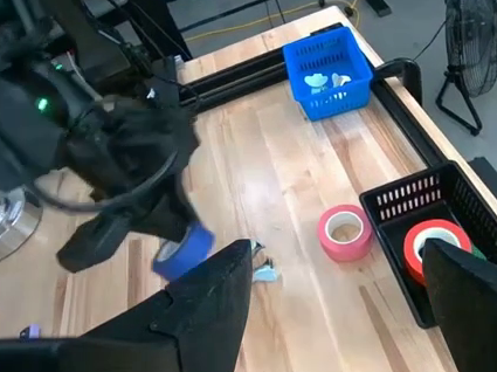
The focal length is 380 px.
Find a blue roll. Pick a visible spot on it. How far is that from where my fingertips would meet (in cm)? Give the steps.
Where the fingertips would meet: at (342, 252), depth: about 10.9 cm
Blue roll: at (174, 263), depth: about 33.8 cm
Ahead = object depth - fingertip depth = 33.8 - 10.9 = 22.9 cm
Right of the fingertips: about -12.9 cm
Down from the fingertips: about 5.0 cm
Straight-line distance = sqrt(ahead^2 + right^2 + down^2) = sqrt(22.9^2 + (-12.9)^2 + 5.0^2) = 26.8 cm
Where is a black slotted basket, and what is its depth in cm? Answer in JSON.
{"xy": [434, 194], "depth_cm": 43.3}
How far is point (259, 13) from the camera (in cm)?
274.7
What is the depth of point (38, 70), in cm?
24.8
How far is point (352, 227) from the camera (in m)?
0.449
